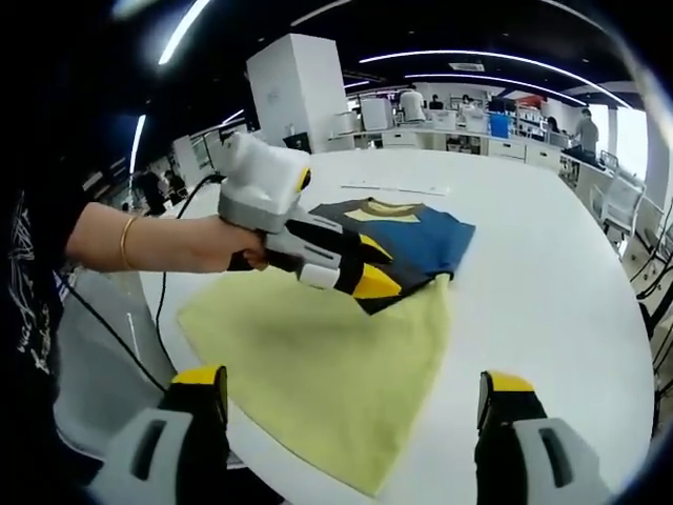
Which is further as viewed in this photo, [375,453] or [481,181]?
[481,181]

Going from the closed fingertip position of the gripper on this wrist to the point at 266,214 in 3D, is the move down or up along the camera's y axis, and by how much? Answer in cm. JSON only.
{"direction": "up", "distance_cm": 9.7}

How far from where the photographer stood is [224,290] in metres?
0.32

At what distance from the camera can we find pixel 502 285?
0.23m

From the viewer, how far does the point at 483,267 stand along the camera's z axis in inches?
10.16

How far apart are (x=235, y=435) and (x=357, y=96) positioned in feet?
23.48

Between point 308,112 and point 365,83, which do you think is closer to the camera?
point 308,112

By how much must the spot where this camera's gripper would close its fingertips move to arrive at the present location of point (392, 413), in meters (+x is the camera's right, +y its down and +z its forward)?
(0.025, 0.063, 0.020)

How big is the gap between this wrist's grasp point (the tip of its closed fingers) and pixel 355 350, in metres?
0.08

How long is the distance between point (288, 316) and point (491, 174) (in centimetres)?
72.5

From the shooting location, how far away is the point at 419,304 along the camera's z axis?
234mm

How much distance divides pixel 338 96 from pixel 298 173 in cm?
358.1

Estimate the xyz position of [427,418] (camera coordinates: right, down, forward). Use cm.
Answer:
(6.3, 12.0, 13.8)

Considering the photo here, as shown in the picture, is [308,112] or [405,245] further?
[308,112]

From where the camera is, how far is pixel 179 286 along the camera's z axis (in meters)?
0.35

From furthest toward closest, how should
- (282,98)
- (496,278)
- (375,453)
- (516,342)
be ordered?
(282,98) > (496,278) > (516,342) > (375,453)

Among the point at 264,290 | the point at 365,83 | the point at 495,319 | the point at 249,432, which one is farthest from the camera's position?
the point at 365,83

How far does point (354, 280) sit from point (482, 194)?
0.45m

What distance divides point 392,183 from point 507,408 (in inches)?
23.18

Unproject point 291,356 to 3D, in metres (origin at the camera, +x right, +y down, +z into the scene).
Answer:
(-0.058, 0.091, 0.209)

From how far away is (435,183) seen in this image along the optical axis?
0.53m

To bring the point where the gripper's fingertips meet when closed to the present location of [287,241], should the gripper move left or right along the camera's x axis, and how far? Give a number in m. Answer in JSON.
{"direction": "left", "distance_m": 0.062}

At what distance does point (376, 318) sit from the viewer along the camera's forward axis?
0.757ft

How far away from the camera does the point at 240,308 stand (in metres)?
0.28

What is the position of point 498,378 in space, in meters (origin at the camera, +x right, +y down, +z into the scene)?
(0.076, 0.056, 0.082)

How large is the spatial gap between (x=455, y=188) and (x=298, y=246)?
18.71 inches

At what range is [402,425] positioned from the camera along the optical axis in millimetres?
138
